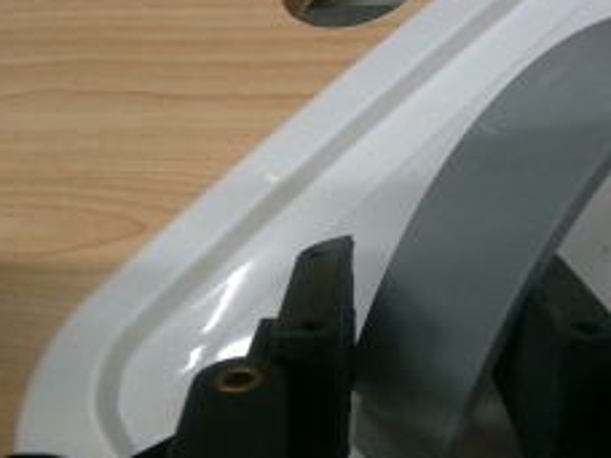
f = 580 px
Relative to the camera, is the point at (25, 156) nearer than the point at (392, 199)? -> nope
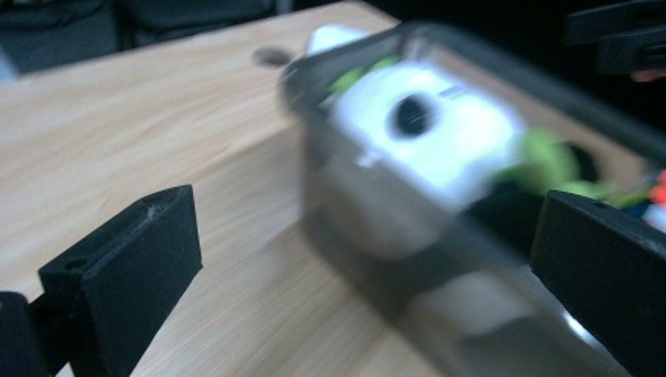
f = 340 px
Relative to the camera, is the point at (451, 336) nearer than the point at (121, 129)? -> yep
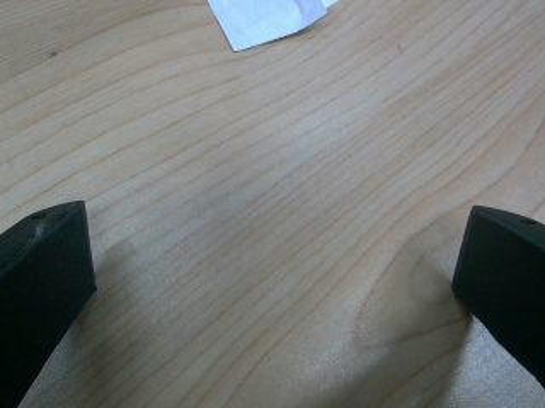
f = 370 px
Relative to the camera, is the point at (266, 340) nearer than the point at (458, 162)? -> yep
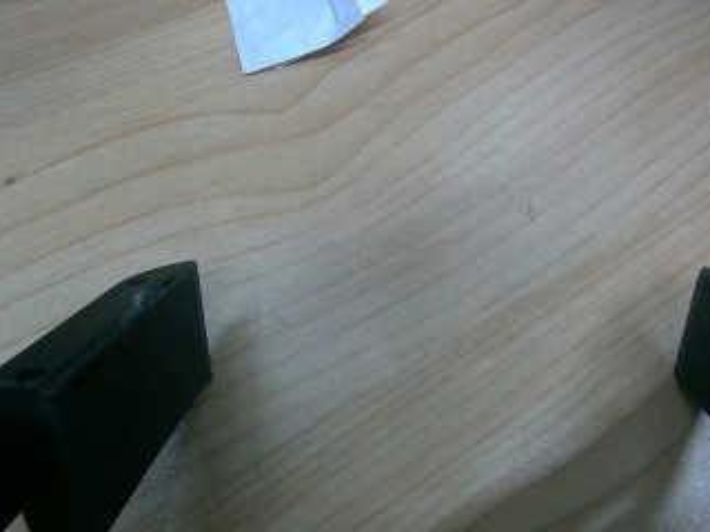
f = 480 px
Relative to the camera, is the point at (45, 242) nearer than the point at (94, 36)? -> yep
